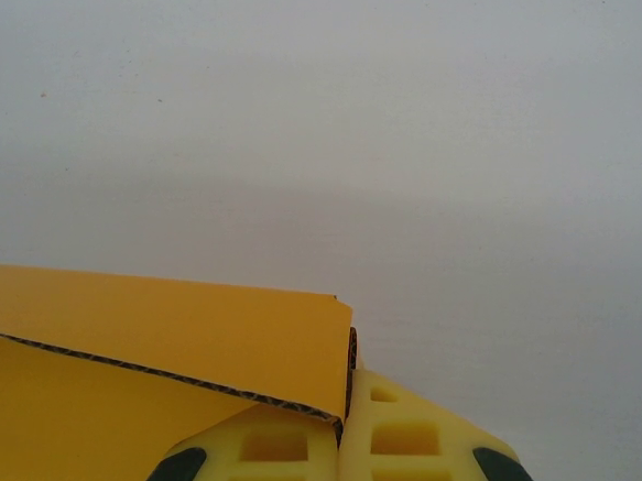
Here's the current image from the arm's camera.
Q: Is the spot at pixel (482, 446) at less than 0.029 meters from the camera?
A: No.
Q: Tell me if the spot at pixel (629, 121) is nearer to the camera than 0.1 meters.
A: No.
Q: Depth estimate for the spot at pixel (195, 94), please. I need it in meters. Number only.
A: 0.26
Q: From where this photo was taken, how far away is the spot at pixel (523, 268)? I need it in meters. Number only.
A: 0.20
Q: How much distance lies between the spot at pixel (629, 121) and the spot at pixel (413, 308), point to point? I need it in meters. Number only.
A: 0.15
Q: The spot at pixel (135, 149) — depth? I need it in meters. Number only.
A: 0.25
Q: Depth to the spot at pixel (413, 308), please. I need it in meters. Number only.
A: 0.20
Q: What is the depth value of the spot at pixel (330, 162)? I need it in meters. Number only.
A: 0.23
